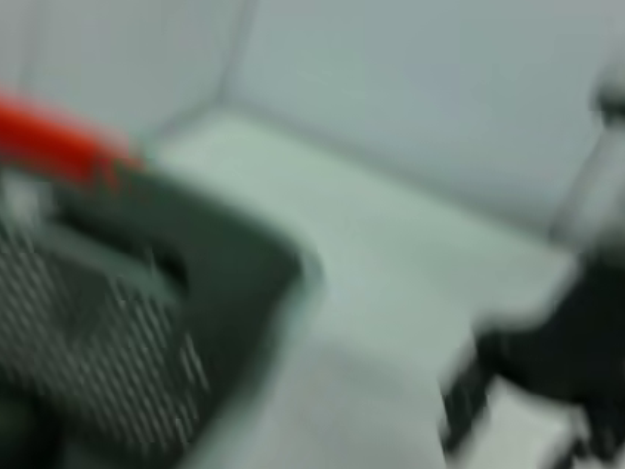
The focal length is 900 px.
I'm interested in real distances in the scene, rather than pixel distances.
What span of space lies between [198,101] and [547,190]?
1.163 ft

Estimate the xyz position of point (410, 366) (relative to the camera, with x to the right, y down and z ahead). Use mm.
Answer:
(72, 97, 669)

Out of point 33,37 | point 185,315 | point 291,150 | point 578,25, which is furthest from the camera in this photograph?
point 291,150

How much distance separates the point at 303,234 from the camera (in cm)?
79.3

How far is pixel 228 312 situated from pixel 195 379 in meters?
0.05

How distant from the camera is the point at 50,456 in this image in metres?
0.45

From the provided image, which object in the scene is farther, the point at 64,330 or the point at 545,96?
the point at 545,96

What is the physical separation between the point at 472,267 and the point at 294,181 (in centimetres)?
18.8

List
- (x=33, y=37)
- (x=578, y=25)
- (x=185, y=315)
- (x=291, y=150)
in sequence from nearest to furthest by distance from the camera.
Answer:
(x=185, y=315)
(x=33, y=37)
(x=578, y=25)
(x=291, y=150)

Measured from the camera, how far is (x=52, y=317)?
1.548 ft

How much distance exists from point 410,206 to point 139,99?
28.9cm

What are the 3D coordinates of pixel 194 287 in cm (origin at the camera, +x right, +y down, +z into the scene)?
(-5.7, 2.6, 43.2)

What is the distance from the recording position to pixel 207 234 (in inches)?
16.43

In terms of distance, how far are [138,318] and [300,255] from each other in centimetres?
10.9

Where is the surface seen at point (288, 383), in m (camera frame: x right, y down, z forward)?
(-0.016, 0.102, 0.611)

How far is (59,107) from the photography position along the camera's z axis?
668 millimetres

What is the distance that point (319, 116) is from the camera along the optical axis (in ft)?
3.08

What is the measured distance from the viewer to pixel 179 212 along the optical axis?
420 mm

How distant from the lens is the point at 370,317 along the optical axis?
70.9 cm

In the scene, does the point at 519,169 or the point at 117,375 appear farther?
the point at 519,169

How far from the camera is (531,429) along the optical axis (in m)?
0.65

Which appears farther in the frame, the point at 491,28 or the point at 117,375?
the point at 491,28

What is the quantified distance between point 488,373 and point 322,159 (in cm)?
49.3
